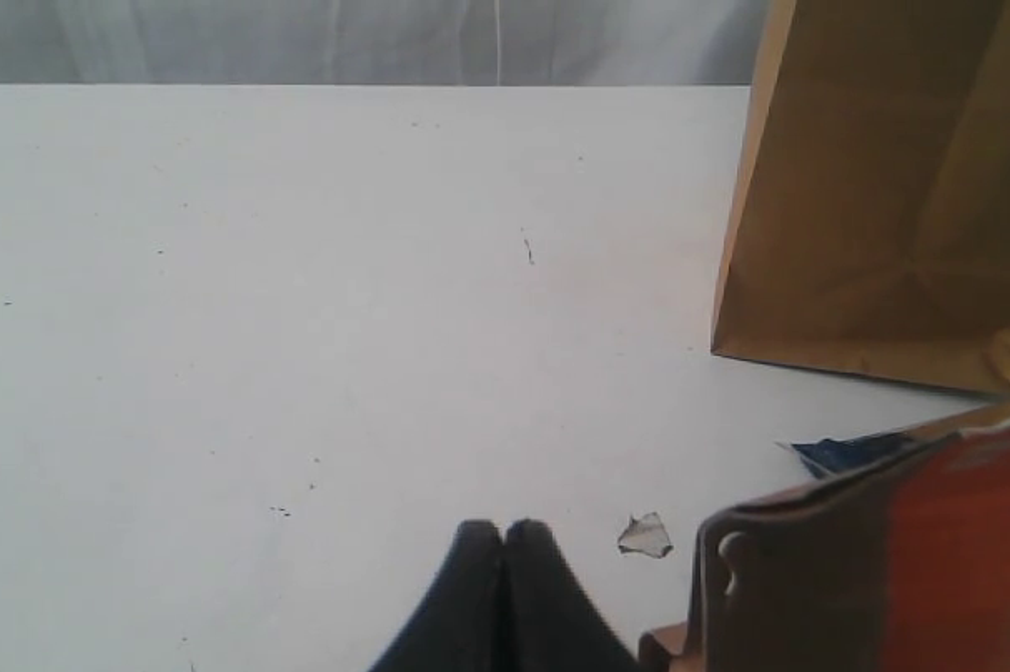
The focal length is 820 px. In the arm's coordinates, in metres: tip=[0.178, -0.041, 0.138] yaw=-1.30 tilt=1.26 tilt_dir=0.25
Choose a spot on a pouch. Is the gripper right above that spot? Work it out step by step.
Pouch: at (861, 632)
Where the gripper would land: below the image
Error right in the image ≈ 0.061 m
Error up in the image ≈ 0.006 m
Image right, in the arm's axes = (cos(yaw), sin(yaw)) = (cos(-1.30), sin(-1.30)) = (0.267, -0.964)
Image up, in the arm's axes = (-sin(yaw), cos(yaw)) = (0.964, 0.267)
Move = error right × image right + error up × image up = 0.061 × (0.267, -0.964) + 0.006 × (0.964, 0.267) = (0.022, -0.057) m
Goal = tip + move = (0.178, -0.041) + (0.022, -0.057) = (0.200, -0.098) m
Distance to move = √(0.022² + (-0.057)²) = 0.061 m
Lined up (within 0.02 m)? 0.061 ≥ 0.02, so no
